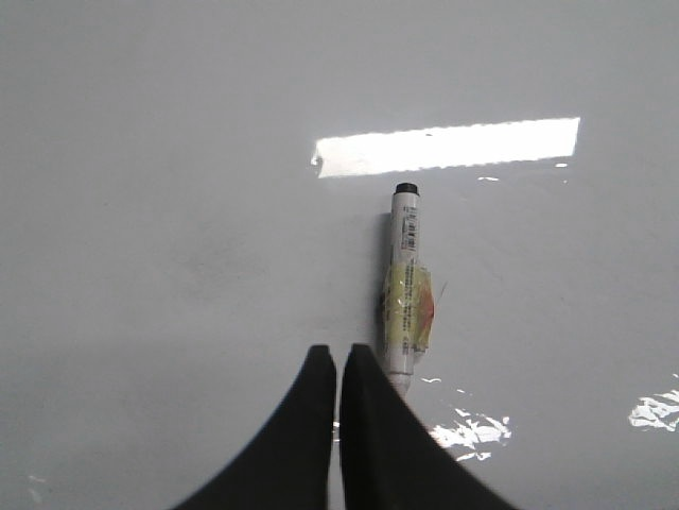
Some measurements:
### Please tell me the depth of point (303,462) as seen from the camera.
Depth: 0.070m.

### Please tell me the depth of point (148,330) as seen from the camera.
Depth: 0.285m.

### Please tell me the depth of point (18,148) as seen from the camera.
Depth: 0.306m.

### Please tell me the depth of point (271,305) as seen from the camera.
Depth: 0.295m.

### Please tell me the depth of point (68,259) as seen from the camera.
Depth: 0.292m.

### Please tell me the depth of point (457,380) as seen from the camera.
Depth: 0.292m.

